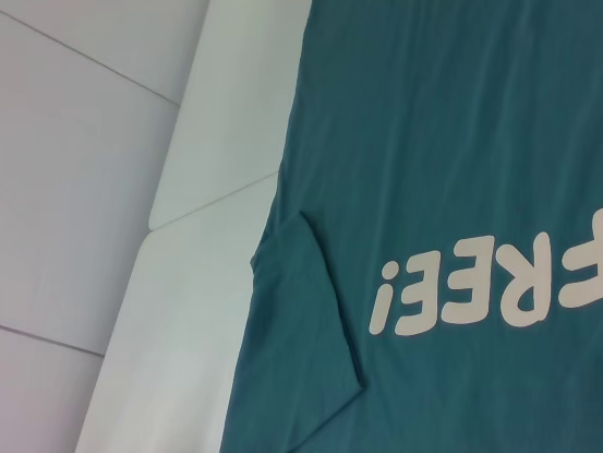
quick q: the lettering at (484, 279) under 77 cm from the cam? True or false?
True.
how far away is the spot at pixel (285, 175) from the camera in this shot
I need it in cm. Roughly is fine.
Somewhere near 62 cm.
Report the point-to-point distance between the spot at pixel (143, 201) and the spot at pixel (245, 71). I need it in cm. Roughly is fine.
Close to 26 cm.
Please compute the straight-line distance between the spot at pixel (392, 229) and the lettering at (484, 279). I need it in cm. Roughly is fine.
Straight line: 10 cm.
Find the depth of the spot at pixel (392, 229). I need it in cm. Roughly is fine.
It's 46 cm away.
